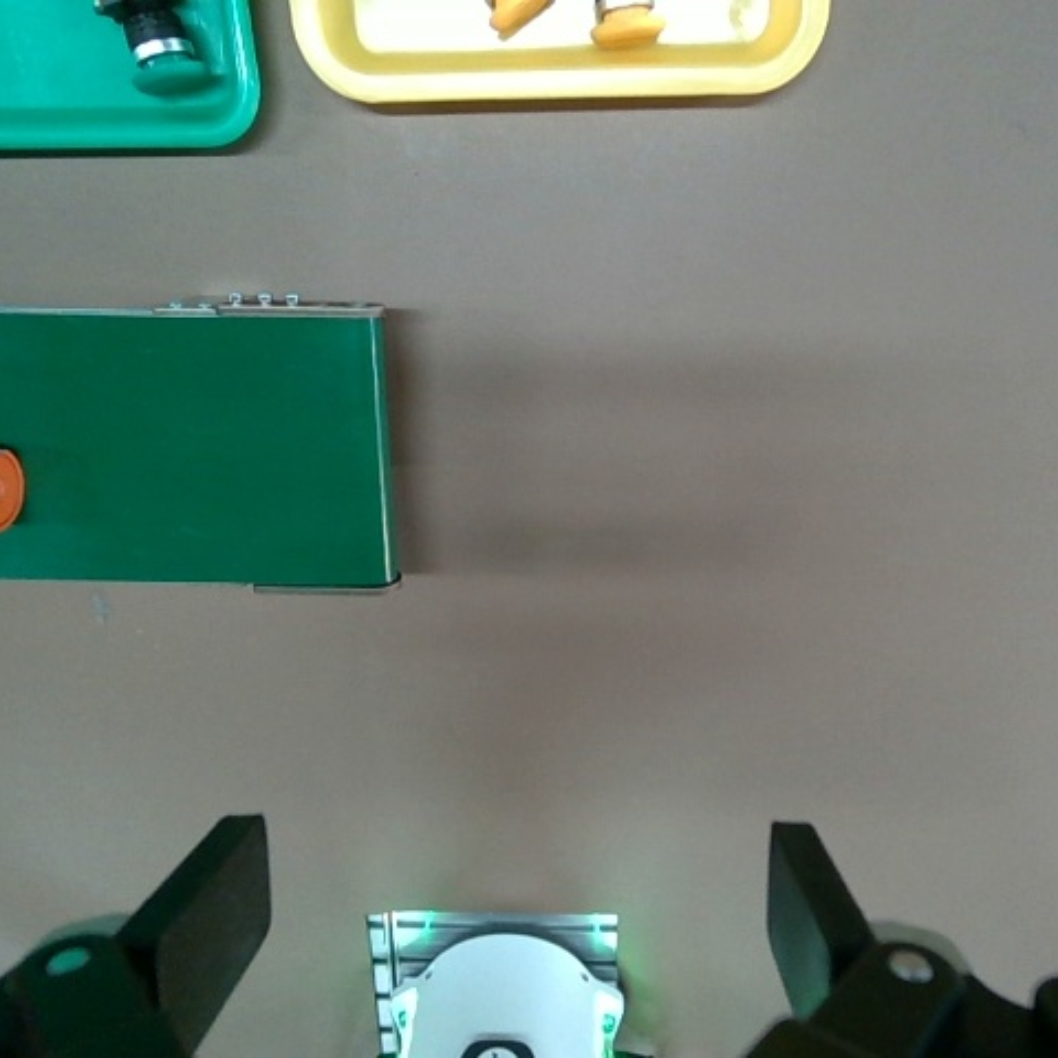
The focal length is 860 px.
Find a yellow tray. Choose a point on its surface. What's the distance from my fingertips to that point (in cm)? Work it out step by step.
Where the fingertips would meet: pixel (526, 843), depth ≈ 16.4 cm
Yellow tray: pixel (373, 49), depth ≈ 44.2 cm
Ahead = object depth − fingertip depth = 44.2 − 16.4 = 27.8 cm
Right of the fingertips ≈ -9.9 cm
Down from the fingertips ≈ -31.2 cm
Distance = √(ahead² + right² + down²) = √(27.8² + (-9.9)² + (-31.2)²) = 42.9 cm
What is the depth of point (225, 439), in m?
0.45
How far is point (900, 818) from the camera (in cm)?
62.5
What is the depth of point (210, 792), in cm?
62.1
